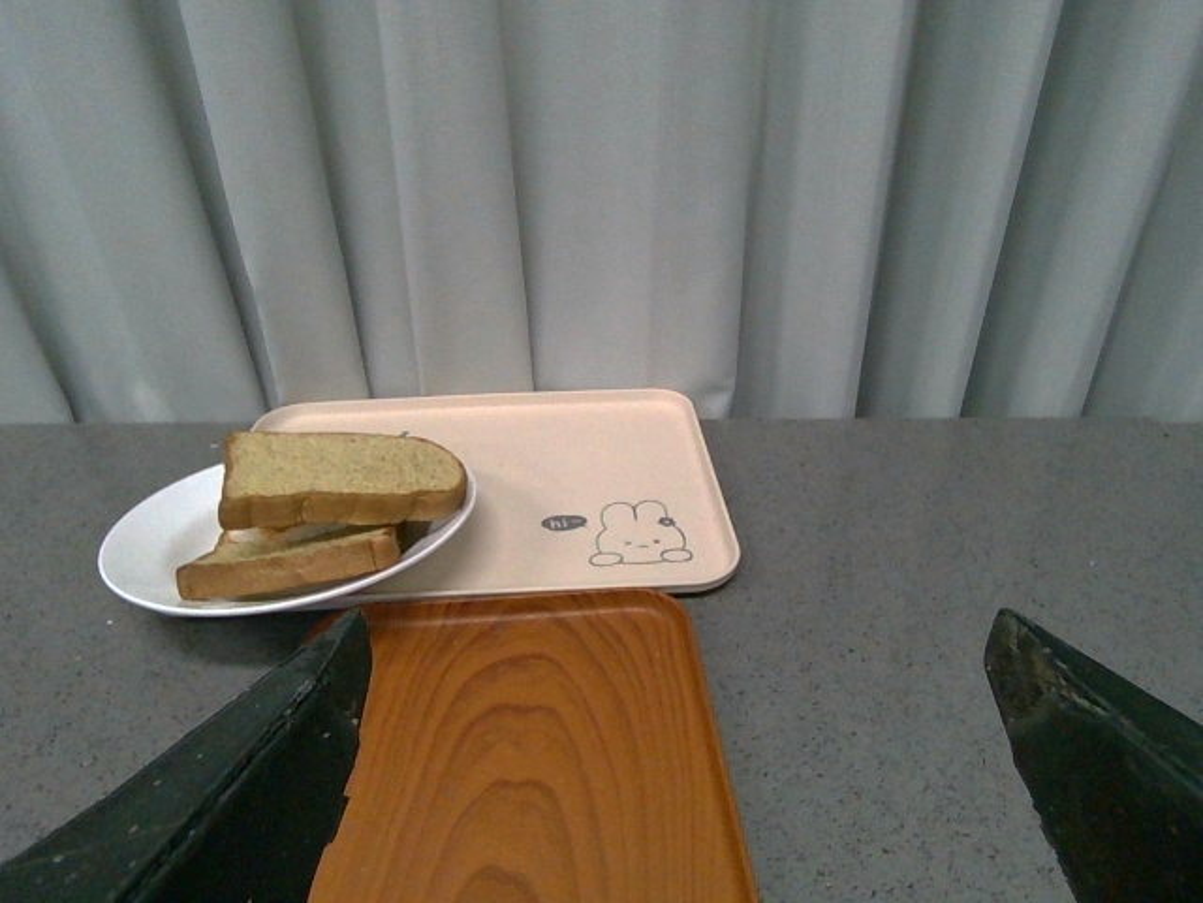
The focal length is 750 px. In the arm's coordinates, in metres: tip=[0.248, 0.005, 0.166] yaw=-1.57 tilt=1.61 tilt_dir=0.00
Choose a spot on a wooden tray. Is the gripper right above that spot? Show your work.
Wooden tray: pixel (540, 762)
Going straight down, the gripper lands: below the image
Error right in the image ≈ -0.047 m
Error up in the image ≈ 0.174 m
Image right, in the arm's axes = (cos(yaw), sin(yaw)) = (cos(-1.57), sin(-1.57)) = (0.001, -1.000)
Image up, in the arm's axes = (-sin(yaw), cos(yaw)) = (1.000, 0.001)
Move = error right × image right + error up × image up = -0.047 × (0.001, -1.000) + 0.174 × (1.000, 0.001) = (0.174, 0.047) m
Target = tip + move = (0.248, 0.005) + (0.174, 0.047) = (0.422, 0.052) m
Distance to move = √(0.174² + 0.047²) = 0.180 m
Lined up (within 0.02 m)? 0.180 ≥ 0.02, so no
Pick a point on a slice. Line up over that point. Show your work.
Slice: pixel (286, 478)
Going straight down, the gripper lands: below the image
Error right in the image ≈ -0.200 m
Error up in the image ≈ 0.301 m
Image right, in the arm's axes = (cos(yaw), sin(yaw)) = (cos(-1.57), sin(-1.57)) = (0.001, -1.000)
Image up, in the arm's axes = (-sin(yaw), cos(yaw)) = (1.000, 0.001)
Move = error right × image right + error up × image up = -0.200 × (0.001, -1.000) + 0.301 × (1.000, 0.001) = (0.301, 0.200) m
Target = tip + move = (0.248, 0.005) + (0.301, 0.200) = (0.549, 0.205) m
Distance to move = √(0.301² + 0.200²) = 0.361 m
Lined up before the move (within 0.02 m)? 0.361 ≥ 0.02, so no
